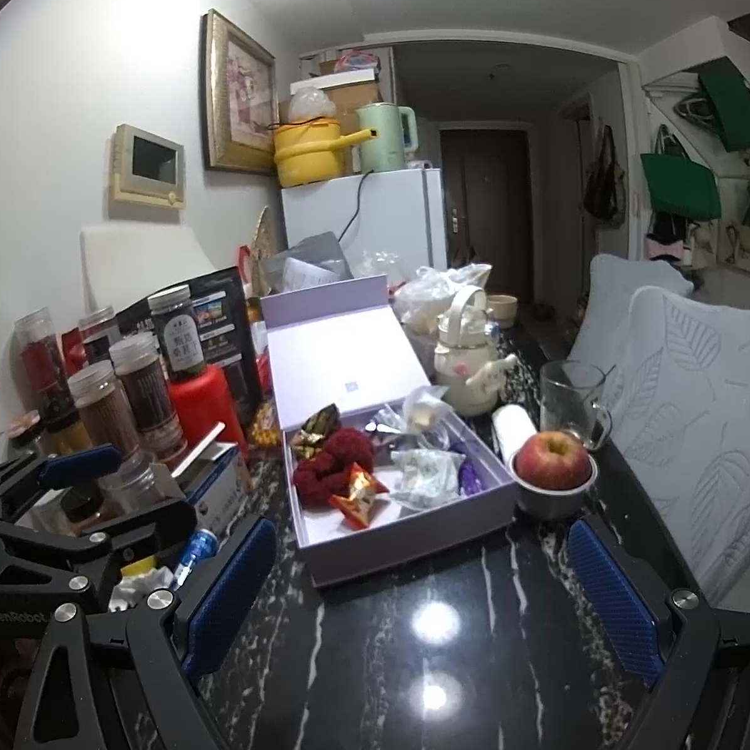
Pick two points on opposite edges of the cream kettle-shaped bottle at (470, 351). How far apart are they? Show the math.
Actual size ~ 10.2 cm
Opposite edges: (434, 368), (497, 339)
Size in the image = sqrt((497 - 434)**2 + (368 - 339)**2) = 69 px
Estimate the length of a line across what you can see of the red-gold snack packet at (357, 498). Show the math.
Actual size ~ 5.5 cm
Opposite edges: (345, 517), (373, 476)
Size in the image = sqrt((373 - 345)**2 + (517 - 476)**2) = 50 px
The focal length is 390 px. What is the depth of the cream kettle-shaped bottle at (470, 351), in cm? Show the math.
Depth = focal length * actual size / size in the image = 390 * 10.2 / 69 = 57.7 cm
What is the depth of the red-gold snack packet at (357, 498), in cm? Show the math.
Depth = focal length * actual size / size in the image = 390 * 5.5 / 50 = 42.9 cm
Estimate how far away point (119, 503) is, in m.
0.32
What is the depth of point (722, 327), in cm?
44.9
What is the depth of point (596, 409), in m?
0.44
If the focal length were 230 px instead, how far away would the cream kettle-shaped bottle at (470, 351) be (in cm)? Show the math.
Depth = focal length * actual size / size in the image = 230 * 10.2 / 69 = 34.0 cm
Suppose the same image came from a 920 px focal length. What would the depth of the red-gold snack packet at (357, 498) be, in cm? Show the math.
Depth = focal length * actual size / size in the image = 920 * 5.5 / 50 = 101.2 cm
